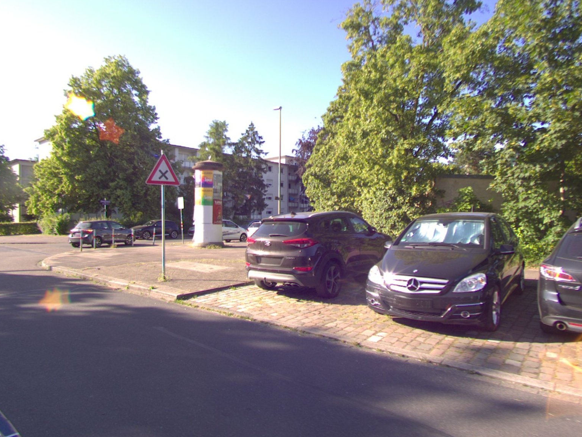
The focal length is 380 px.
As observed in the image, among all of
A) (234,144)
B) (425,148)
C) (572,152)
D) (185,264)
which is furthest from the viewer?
(234,144)

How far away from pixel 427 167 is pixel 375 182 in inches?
68.9

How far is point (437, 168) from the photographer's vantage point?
12159mm

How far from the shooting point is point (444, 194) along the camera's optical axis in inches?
484

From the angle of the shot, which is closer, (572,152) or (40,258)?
(572,152)

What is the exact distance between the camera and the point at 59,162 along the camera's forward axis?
33.3 m

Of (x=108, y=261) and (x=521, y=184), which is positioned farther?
(x=108, y=261)

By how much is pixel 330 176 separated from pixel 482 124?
8.25 meters

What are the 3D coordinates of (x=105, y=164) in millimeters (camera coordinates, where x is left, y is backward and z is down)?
(17555, -34953, -4932)

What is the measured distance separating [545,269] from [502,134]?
5881 millimetres

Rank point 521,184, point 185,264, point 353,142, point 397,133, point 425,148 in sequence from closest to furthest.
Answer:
point 521,184, point 185,264, point 425,148, point 353,142, point 397,133

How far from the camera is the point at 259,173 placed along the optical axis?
59860 millimetres

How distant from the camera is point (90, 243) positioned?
65.5ft

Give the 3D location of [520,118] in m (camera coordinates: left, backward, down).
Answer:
(-5.56, -9.30, -2.35)

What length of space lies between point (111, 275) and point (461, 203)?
10.1 meters

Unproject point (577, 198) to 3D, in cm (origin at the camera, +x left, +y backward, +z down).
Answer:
(-718, -966, -48)

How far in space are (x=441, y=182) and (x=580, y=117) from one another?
4.62 meters

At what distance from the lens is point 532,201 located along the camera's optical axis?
10.6 m

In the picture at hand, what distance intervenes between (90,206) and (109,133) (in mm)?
6734

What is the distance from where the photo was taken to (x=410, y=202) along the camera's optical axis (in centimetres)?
1242

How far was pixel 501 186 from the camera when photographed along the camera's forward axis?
10.1m

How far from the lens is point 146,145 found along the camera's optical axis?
36.7 m

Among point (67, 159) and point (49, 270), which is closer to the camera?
point (49, 270)
